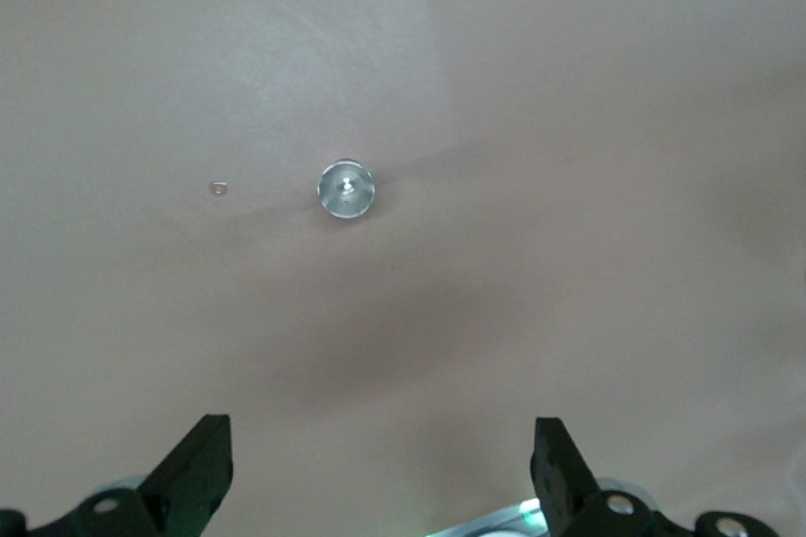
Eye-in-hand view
Is the metal cup at a distance of less than 20 cm from the tips of the gripper fingers? Reply YES or NO. Answer: NO
